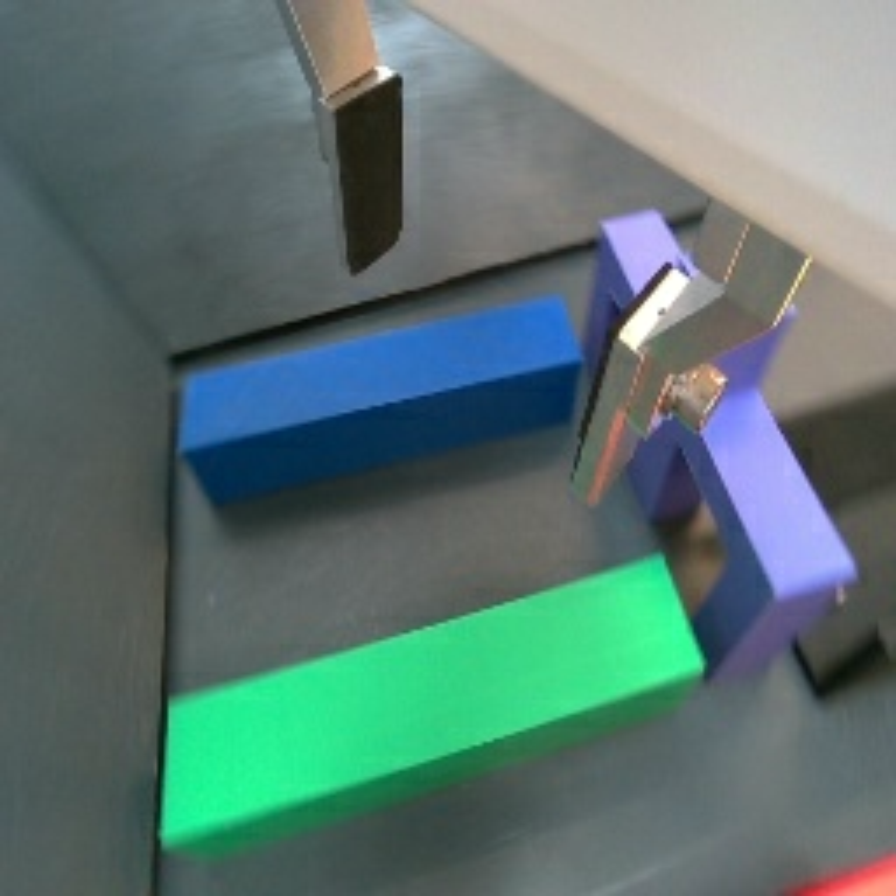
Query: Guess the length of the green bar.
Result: 0.198 meters
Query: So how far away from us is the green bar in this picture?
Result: 0.198 meters
